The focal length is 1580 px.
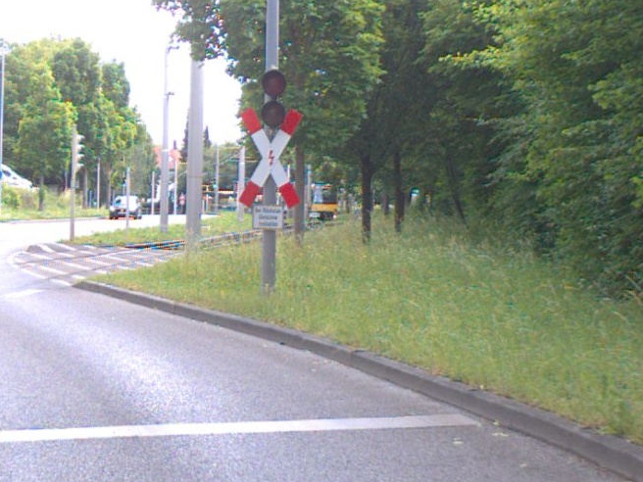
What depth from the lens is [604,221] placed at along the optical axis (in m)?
22.6

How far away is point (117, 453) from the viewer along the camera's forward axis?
9.45 m

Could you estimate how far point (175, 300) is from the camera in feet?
69.9

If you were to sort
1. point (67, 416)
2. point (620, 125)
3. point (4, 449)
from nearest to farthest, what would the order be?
point (4, 449) → point (67, 416) → point (620, 125)

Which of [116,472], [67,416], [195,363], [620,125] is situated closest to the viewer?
[116,472]

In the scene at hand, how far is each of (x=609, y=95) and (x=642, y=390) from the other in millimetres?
8706

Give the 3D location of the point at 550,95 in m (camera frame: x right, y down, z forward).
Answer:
(3.57, -2.17, 24.96)

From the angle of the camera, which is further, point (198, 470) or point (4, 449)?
point (4, 449)

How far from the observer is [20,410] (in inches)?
444

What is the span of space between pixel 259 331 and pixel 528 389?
6.93 meters

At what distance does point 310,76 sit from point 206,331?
13.0 metres

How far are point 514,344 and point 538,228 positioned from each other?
614 inches

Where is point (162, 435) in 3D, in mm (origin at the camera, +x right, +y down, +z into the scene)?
(-1013, 1176, 10047)

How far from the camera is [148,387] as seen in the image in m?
12.7

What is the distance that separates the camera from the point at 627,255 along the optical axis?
21739 millimetres

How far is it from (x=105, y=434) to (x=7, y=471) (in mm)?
1419

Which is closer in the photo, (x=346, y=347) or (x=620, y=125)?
(x=346, y=347)

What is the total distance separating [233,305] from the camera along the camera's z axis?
19562mm

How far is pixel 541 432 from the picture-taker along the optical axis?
10.2 meters

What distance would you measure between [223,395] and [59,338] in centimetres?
521

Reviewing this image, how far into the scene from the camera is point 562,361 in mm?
11919

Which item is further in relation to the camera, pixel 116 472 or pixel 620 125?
pixel 620 125

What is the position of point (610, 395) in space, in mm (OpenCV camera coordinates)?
(1816, 929, 10127)
